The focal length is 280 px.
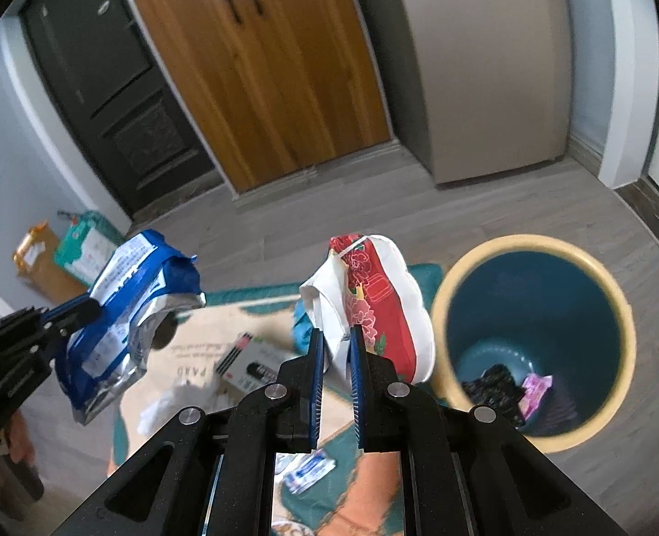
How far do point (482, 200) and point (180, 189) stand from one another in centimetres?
152.0

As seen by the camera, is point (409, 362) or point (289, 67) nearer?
point (409, 362)

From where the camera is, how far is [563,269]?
0.899ft

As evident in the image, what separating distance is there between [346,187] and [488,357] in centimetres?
70.0

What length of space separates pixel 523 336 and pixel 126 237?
6.277 ft

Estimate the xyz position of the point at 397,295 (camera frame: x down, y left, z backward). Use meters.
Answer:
(0.015, -0.037, -0.152)

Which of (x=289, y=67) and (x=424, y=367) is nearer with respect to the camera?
(x=424, y=367)

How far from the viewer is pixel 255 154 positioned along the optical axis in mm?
876

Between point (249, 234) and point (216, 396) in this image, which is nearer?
point (216, 396)

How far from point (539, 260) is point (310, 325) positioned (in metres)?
0.31

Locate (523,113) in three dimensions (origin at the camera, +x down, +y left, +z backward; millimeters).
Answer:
(-448, -556, -579)

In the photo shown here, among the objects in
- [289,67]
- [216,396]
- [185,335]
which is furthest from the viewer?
[289,67]

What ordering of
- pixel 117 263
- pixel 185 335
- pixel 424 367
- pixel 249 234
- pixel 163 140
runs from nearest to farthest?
1. pixel 424 367
2. pixel 117 263
3. pixel 185 335
4. pixel 249 234
5. pixel 163 140

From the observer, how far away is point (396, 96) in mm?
766

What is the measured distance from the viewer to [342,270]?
0.14 m

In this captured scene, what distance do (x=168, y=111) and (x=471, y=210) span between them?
1.45 m

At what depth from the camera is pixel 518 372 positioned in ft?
1.36

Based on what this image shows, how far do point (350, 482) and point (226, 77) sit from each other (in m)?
0.95

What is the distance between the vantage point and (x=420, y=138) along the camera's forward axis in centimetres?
73.4

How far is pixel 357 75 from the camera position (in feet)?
2.33

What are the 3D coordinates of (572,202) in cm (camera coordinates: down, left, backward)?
(-19.7, -72.9, -59.6)

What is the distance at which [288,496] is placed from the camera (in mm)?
221

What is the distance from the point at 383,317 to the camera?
0.15 m
